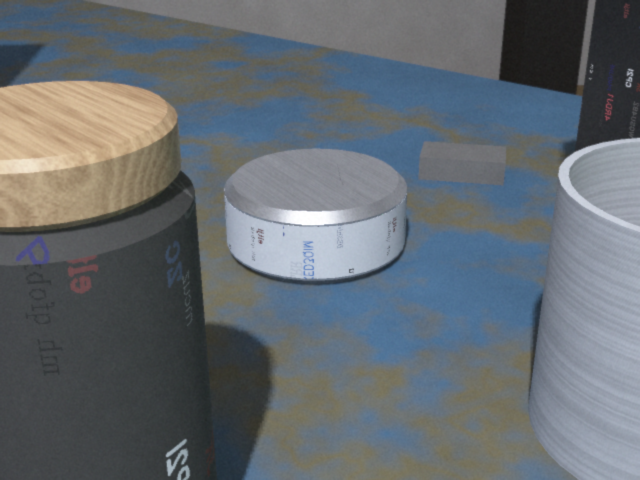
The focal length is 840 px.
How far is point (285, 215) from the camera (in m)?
0.358
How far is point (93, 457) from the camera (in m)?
0.186
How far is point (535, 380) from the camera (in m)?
0.278
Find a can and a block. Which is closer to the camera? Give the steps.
Can: pixel (315, 215), depth ≈ 35.6 cm
Block: pixel (462, 163), depth ≈ 47.1 cm
Depths: 35.6 < 47.1
Closer to the camera: can
